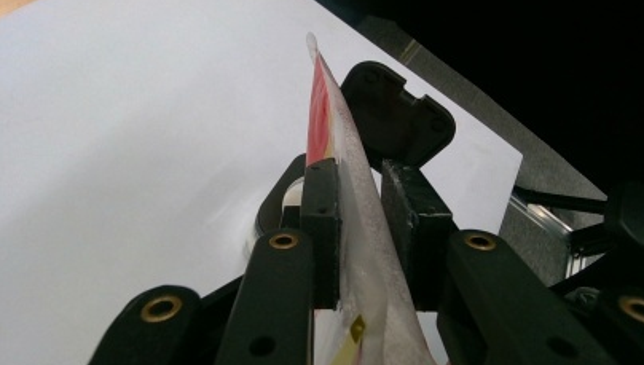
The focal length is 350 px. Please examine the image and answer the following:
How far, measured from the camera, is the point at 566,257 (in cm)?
128.2

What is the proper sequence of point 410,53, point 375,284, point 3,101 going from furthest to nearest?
point 410,53
point 3,101
point 375,284

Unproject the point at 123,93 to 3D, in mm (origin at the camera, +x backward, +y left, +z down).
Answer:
(-309, 177, -80)

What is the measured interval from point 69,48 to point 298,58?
0.708 feet

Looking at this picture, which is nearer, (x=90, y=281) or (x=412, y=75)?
(x=90, y=281)

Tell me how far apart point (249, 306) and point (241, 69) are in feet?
1.11

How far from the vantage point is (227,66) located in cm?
35.4

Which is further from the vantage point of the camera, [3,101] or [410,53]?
[410,53]

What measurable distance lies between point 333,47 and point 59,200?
0.31m

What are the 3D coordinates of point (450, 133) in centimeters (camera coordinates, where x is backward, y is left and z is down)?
(-20.2, -7.5, -2.9)

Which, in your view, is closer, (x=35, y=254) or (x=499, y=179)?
(x=35, y=254)

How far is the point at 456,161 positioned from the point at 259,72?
0.798 ft

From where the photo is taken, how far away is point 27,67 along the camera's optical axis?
29.2 cm

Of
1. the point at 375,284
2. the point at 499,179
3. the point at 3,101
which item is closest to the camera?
the point at 375,284

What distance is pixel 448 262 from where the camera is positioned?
7.5 cm

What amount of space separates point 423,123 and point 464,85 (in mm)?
1244

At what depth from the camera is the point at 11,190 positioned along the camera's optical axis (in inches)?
9.97

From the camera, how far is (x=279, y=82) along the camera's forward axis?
0.37 meters

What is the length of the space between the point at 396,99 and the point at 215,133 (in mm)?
185

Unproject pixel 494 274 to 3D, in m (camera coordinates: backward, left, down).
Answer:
(-0.064, -0.032, 0.017)

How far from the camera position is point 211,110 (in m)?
0.33

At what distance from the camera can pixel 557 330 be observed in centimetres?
5.1

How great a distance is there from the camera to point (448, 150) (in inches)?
15.90
